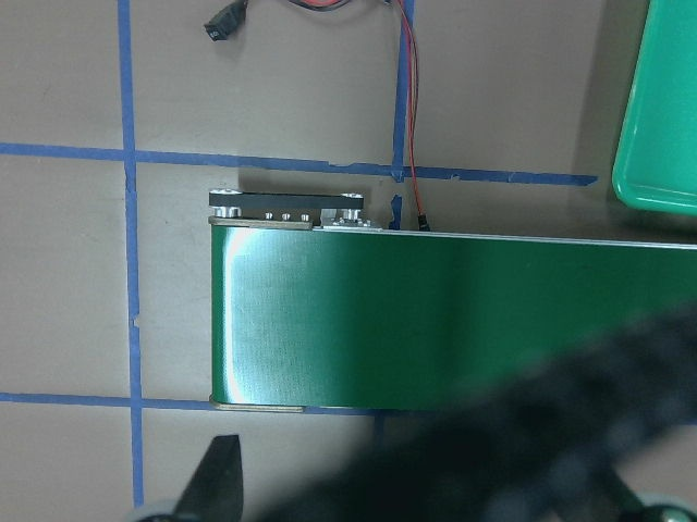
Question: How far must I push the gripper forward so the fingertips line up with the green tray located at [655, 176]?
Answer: 318 millimetres

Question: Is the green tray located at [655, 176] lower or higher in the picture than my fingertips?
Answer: Higher

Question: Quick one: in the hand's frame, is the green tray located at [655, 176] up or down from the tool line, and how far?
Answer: Up by 105 millimetres

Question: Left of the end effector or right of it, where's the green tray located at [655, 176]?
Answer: Right

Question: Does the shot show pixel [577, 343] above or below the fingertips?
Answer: Above

